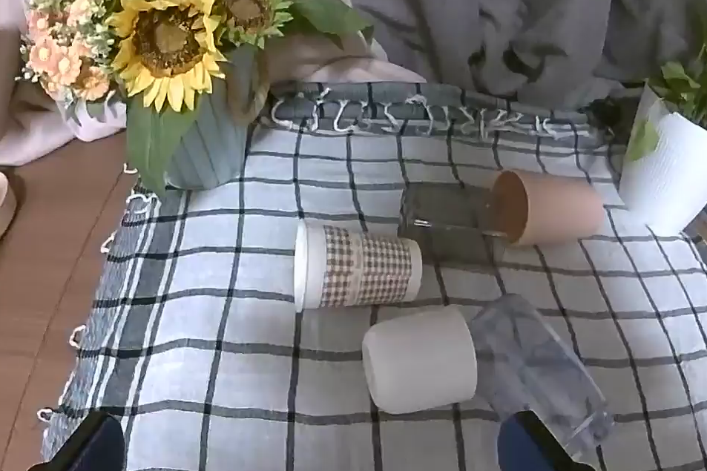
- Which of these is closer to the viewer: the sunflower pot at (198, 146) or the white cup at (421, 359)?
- The white cup is closer to the camera.
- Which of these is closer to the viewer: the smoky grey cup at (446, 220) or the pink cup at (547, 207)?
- The pink cup is closer to the camera.
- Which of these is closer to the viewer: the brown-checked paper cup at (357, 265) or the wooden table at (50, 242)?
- The brown-checked paper cup is closer to the camera.
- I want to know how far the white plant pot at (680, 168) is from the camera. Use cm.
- 36.0 cm from the camera.
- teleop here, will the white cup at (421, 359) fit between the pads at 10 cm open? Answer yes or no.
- Yes
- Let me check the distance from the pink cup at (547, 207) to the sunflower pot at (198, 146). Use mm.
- Close to 337 mm.
